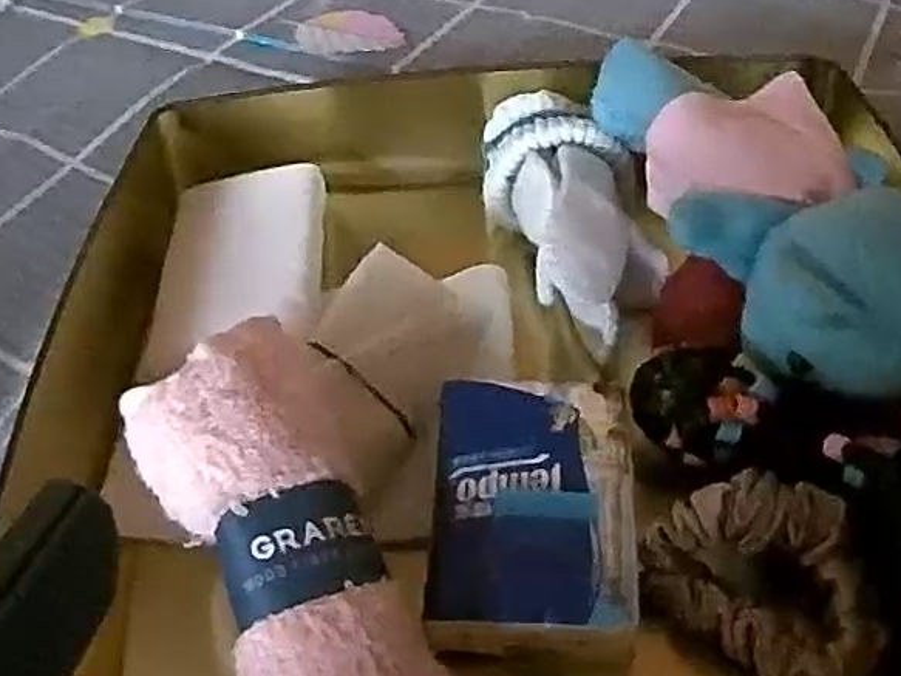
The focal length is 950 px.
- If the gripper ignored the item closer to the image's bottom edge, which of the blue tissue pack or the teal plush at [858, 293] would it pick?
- The teal plush
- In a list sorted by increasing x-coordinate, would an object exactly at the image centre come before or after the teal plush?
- Before
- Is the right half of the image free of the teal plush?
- No
